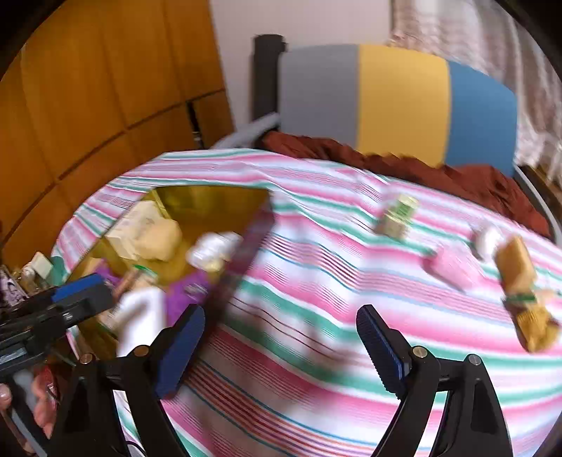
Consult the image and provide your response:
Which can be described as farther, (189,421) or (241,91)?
(241,91)

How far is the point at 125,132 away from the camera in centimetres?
66.6

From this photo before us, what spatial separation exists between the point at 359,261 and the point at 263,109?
103.7 centimetres

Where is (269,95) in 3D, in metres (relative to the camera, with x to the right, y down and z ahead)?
(-0.050, -0.758, 0.902)

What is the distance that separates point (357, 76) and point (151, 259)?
914 mm

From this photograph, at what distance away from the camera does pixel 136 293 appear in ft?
0.642

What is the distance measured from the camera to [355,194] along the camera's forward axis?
12.90 inches

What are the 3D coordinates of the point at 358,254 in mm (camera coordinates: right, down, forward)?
(95, 11, 251)

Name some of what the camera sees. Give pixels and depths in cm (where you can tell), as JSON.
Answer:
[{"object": "gold tray", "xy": [210, 202], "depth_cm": 33.6}, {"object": "tan-and-green packet", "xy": [523, 299]}, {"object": "small green-and-cream box", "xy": [398, 214], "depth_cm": 24.2}, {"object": "striped cloth", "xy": [316, 281], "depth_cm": 22.2}]

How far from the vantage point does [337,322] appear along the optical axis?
196mm

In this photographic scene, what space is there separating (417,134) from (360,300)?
79.1 cm

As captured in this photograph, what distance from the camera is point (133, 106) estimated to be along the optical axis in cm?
64.0

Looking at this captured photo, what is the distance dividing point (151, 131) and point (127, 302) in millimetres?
958

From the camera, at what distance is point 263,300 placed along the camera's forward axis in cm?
21.5

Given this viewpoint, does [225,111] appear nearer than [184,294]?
No

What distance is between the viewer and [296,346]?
0.180 m

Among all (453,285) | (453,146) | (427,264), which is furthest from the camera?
(453,146)

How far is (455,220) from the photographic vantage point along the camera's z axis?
26.6 centimetres
